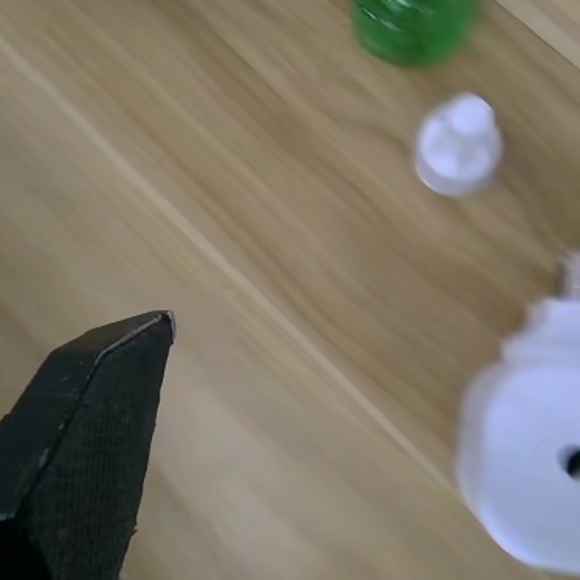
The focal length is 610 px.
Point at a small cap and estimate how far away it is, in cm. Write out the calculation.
Pixel: (459, 146)
Opposite edges: (416, 145), (501, 145)
Size in pixels = 501 − 416 = 85 px
True size ≈ 2.8 cm
Distance from the camera = focal length × true size ÷ size in pixels = 610 × 2.8 ÷ 85 = 20.1 cm
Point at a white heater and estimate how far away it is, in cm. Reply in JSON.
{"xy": [562, 458], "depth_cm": 16.3}
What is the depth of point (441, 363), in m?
0.20
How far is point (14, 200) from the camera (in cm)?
21.5
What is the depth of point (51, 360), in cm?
7.5
